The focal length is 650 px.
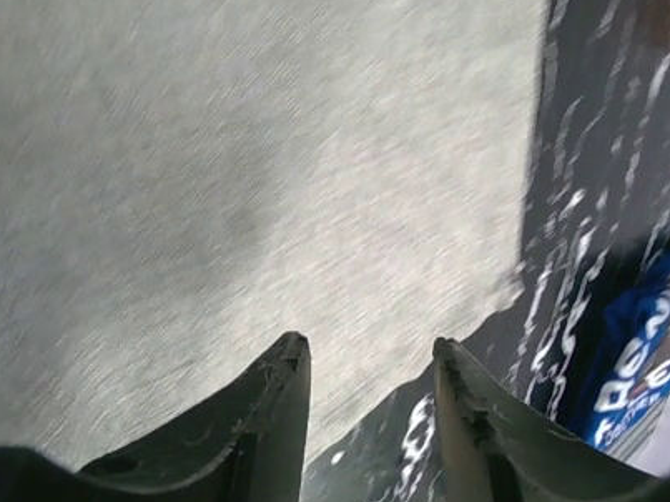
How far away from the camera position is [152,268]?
0.161 meters

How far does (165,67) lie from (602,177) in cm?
29.2

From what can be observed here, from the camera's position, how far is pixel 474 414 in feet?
0.308

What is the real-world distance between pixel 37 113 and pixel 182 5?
0.038 metres

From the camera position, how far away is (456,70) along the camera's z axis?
0.222 meters

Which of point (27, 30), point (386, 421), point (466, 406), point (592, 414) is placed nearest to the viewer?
point (466, 406)

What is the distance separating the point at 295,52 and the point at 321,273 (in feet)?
0.236

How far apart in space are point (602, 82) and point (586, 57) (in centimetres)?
3.0

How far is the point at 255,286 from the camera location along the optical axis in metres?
0.190

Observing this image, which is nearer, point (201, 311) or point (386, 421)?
point (201, 311)

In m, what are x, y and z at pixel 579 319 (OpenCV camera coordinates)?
(0.169, 0.048, 0.435)

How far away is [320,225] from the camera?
201 mm

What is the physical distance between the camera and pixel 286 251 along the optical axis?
7.65 inches

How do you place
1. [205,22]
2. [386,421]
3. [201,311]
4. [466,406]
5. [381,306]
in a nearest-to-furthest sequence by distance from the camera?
[466,406]
[205,22]
[201,311]
[381,306]
[386,421]

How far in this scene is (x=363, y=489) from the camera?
0.298 m

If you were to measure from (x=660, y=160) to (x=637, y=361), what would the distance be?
0.145 metres

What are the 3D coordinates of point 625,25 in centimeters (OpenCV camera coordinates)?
(14.5, -11.3, 31.4)

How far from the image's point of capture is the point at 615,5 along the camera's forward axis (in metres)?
0.298

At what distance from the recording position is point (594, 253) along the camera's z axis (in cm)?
40.6

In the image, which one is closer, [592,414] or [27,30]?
[27,30]

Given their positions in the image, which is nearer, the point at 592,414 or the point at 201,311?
the point at 201,311

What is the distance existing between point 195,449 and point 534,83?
0.226 m

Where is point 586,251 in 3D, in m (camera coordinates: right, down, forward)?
(0.157, 0.001, 0.394)
